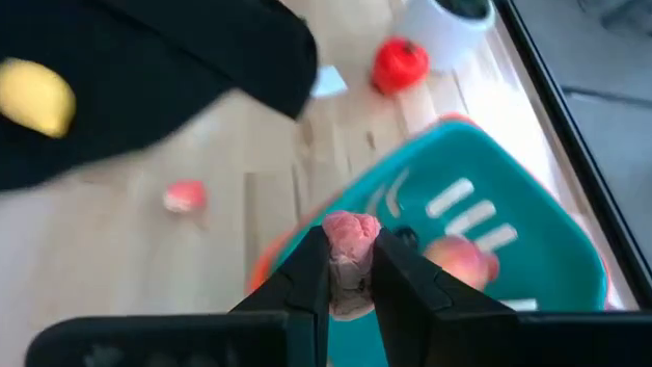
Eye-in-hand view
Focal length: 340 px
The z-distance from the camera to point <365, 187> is 20.3 cm.
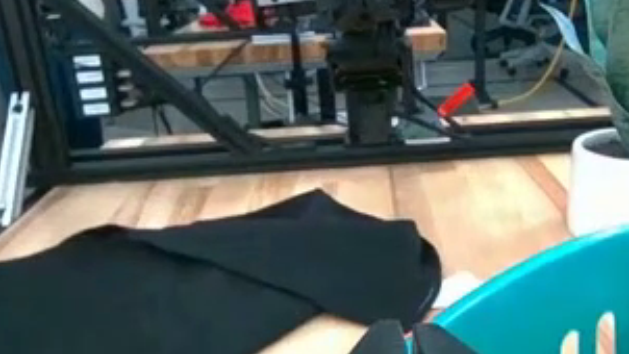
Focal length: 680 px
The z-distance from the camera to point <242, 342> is 41.7 cm.
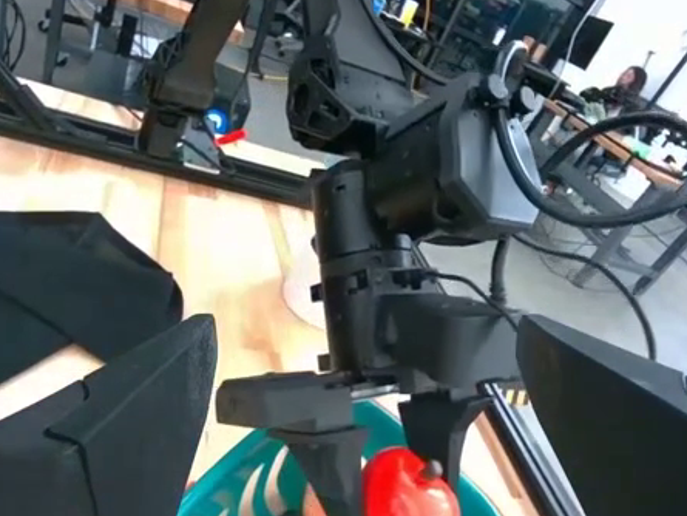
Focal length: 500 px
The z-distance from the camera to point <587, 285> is 331.2 cm.
